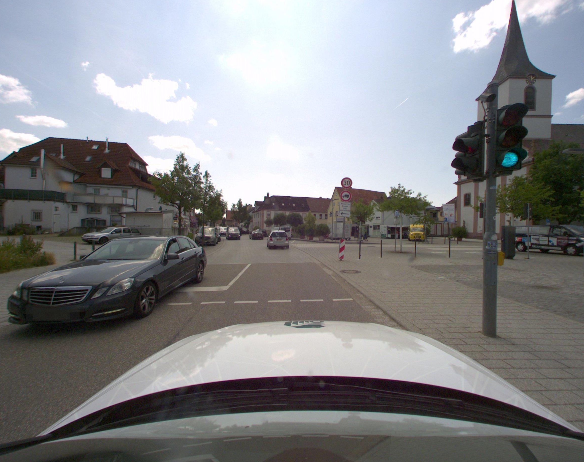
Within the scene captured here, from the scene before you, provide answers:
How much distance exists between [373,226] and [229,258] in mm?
43174

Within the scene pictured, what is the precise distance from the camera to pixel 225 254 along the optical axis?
16791mm

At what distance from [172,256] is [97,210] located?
35.2m

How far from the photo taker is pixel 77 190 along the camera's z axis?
32.5 metres

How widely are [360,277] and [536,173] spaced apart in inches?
1497

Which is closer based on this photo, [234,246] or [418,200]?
[418,200]

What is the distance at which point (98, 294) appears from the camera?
4.30 meters

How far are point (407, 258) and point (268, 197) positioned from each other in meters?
66.4

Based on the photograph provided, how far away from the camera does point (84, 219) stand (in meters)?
31.1

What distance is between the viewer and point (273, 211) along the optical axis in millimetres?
70700

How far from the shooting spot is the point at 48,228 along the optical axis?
2867cm

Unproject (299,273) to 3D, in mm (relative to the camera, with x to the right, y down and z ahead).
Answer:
(280, 1469, 8481)

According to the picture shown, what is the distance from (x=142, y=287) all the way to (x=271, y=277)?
396cm

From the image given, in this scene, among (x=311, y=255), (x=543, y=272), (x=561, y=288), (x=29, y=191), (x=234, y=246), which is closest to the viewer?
(x=561, y=288)

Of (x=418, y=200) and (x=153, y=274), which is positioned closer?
(x=153, y=274)

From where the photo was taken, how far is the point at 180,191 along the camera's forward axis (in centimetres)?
1494

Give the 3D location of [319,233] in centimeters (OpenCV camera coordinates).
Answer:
(342, 29, 2898)

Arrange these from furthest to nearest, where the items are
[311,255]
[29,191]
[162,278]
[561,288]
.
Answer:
[29,191] → [311,255] → [561,288] → [162,278]

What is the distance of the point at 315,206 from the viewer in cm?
7554

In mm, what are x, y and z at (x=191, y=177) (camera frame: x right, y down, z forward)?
(-6513, -3397, 15970)

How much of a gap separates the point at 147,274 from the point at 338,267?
6.92 metres

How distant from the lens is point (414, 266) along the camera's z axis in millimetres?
9809
